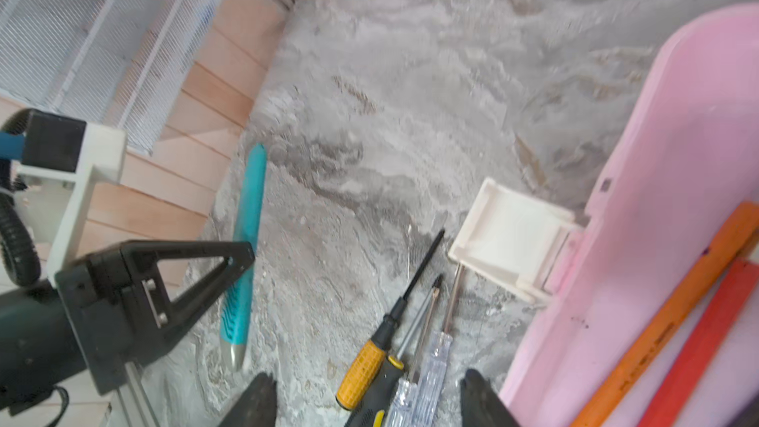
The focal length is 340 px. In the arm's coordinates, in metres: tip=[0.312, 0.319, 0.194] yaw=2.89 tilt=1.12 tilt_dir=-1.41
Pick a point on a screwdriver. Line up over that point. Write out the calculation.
Screwdriver: at (369, 360)
Going straight down, the gripper lands at: (531, 391)
Offset right in the image ≈ -0.117 m
Offset up in the image ≈ 0.023 m
Image right, in the arm's axes = (cos(yaw), sin(yaw)) = (cos(2.89), sin(2.89)) = (-0.969, 0.249)
Image up, in the arm's axes = (-sin(yaw), cos(yaw)) = (-0.249, -0.969)
Move = offset right * image right + offset up * image up = -0.117 * (-0.969, 0.249) + 0.023 * (-0.249, -0.969) = (0.108, -0.051) m
Target = tip + move = (0.312, 0.319) + (0.108, -0.051) = (0.420, 0.268) m
Length of the move = sqrt(0.108^2 + (-0.051)^2) = 0.119 m
Already lined up (within 0.02 m)? 0.119 >= 0.02, so no
